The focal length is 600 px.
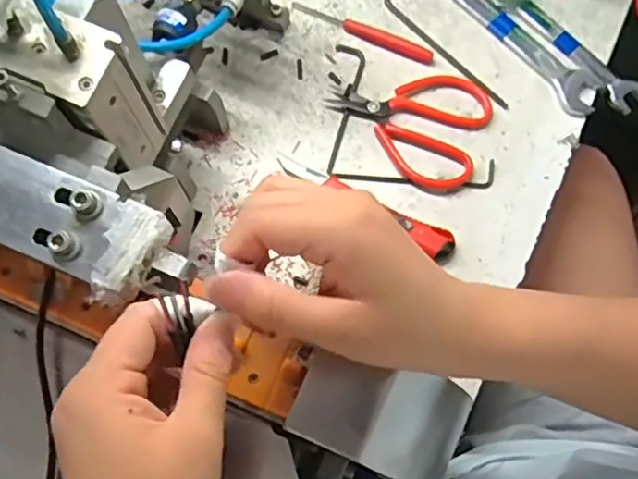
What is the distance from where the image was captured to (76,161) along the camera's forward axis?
0.321 meters

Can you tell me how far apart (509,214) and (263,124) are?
210 millimetres

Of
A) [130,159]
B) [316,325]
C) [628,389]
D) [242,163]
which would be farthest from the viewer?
[242,163]

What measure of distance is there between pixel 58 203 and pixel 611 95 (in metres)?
0.438

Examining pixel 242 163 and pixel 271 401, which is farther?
pixel 242 163

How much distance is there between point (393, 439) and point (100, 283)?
0.536ft

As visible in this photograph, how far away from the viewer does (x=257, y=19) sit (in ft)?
1.721

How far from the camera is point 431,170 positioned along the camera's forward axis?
495 millimetres

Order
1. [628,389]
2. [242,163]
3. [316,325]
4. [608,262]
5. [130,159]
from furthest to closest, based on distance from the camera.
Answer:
[608,262] → [242,163] → [130,159] → [628,389] → [316,325]

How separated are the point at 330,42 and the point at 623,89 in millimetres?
243

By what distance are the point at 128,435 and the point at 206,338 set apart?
0.053 m

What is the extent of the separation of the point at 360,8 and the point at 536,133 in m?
0.183

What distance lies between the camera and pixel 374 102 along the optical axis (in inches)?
19.93

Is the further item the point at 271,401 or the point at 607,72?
the point at 607,72

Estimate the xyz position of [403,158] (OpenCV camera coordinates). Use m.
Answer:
(0.067, -0.062, 0.498)

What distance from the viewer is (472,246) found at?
0.474 metres

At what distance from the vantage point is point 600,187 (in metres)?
0.624

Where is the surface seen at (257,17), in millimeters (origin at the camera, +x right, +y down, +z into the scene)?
(-51, -178, 523)

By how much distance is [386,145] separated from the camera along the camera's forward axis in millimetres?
496

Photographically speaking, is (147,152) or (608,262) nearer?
(147,152)

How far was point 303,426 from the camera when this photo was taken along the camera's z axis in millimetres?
291

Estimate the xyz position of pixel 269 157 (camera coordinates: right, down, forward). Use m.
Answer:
(-0.040, -0.063, 0.497)

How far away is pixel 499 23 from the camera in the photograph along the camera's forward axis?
1.746 feet
